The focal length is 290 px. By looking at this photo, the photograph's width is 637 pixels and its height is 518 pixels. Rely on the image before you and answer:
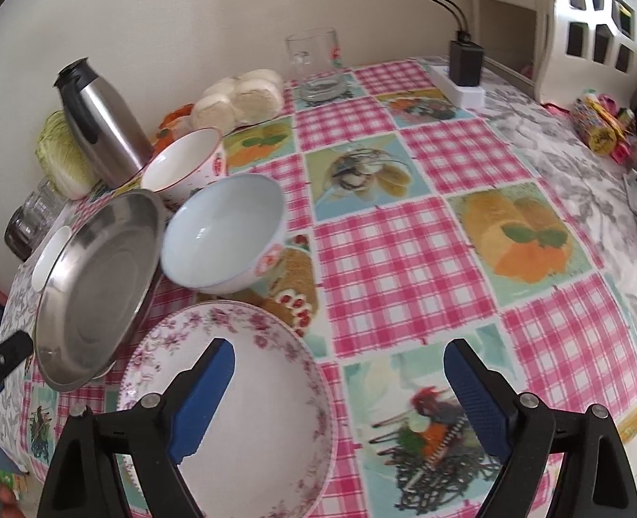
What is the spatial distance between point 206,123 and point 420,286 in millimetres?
386

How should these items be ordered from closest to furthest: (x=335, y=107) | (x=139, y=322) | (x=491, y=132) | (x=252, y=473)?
(x=252, y=473) → (x=139, y=322) → (x=491, y=132) → (x=335, y=107)

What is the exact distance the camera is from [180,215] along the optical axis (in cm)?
23.6

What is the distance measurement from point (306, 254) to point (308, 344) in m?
0.079

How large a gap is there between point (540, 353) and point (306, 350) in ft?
0.543

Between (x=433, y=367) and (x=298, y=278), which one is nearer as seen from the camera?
(x=433, y=367)

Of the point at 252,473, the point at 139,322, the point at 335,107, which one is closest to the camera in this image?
the point at 252,473

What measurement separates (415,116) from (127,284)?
1.296 feet

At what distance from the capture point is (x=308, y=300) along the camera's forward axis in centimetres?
21.9

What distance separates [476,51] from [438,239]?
29.0 cm

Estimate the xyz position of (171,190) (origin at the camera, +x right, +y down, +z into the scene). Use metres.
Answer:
(-0.153, -0.070, 0.261)

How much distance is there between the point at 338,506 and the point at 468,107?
0.471 metres

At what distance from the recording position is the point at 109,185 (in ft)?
1.460

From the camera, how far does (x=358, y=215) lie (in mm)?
255

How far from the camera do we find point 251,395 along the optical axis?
0.180 metres

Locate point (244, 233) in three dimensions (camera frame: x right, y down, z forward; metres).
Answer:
(-0.064, -0.022, 0.239)

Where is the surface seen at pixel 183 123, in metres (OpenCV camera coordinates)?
(-0.240, -0.238, 0.420)

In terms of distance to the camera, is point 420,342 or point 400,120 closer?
point 420,342

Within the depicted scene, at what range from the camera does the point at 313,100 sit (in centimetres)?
42.2

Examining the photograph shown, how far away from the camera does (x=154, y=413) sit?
0.063 metres

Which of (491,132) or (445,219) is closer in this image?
(445,219)

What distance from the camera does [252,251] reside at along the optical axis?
0.746 feet

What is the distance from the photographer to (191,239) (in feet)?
0.789
